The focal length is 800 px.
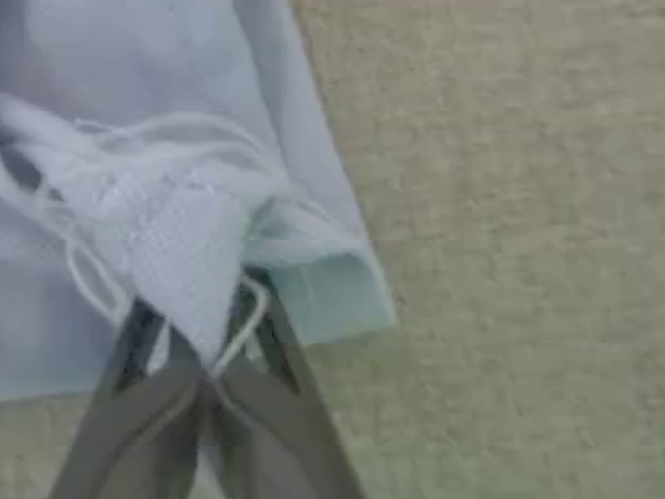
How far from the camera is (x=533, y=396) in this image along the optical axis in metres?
0.126

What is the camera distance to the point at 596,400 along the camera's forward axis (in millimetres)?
125

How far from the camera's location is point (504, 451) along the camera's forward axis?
0.407 feet

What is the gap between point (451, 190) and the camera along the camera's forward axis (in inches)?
5.28

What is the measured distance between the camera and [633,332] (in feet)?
0.416

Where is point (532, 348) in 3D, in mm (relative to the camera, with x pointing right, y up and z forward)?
(29, -15, 127)

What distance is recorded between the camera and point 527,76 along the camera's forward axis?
13.8 cm

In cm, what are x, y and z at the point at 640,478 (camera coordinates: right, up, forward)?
(4.2, -3.2, 12.2)

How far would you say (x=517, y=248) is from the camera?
5.15 inches

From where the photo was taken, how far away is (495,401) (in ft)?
0.412

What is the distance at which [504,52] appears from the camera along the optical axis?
0.460ft
